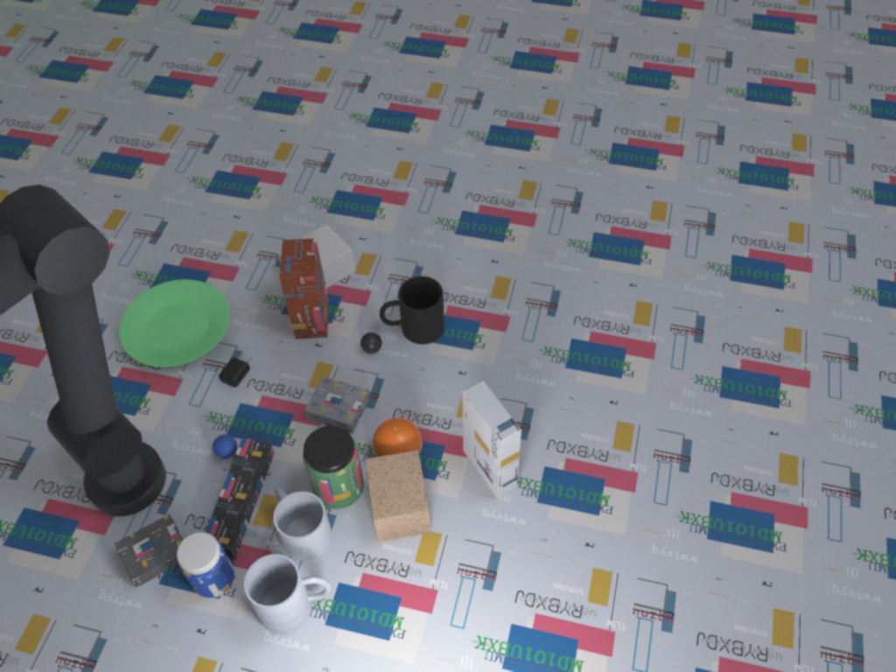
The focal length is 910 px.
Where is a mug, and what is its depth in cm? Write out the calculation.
Pixel: (277, 587)
Edges: (250, 567), (309, 614)
Size in the image = √((309 − 250)² + (614 − 567)²) = 75 px
Real size ≈ 11.2 cm
Depth = focal length × real size / size in the image = 910 × 11.2 / 75 = 135.9 cm
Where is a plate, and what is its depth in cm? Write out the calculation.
Pixel: (174, 323)
Edges: (120, 341), (227, 305)
Size in the image = √((227 − 120)² + (341 − 305)²) = 113 px
Real size ≈ 19.8 cm
Depth = focal length × real size / size in the image = 910 × 19.8 / 113 = 159.5 cm
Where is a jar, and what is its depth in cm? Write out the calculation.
Pixel: (333, 466)
Edges: (307, 473), (359, 460)
Size in the image = √((359 − 307)² + (473 − 460)²) = 54 px
Real size ≈ 7.9 cm
Depth = focal length × real size / size in the image = 910 × 7.9 / 54 = 133.1 cm
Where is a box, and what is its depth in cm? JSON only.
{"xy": [304, 288], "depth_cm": 152.5}
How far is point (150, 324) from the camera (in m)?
1.663
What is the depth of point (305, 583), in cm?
127.0
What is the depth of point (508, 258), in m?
1.743
